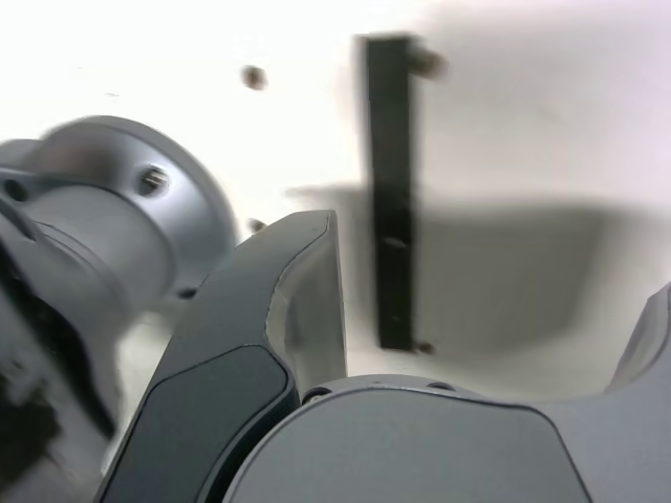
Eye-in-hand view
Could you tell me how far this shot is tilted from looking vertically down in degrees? 36 deg.
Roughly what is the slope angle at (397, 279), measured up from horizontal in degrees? 0 deg.
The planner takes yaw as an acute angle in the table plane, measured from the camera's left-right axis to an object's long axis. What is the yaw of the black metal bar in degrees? 84 deg.
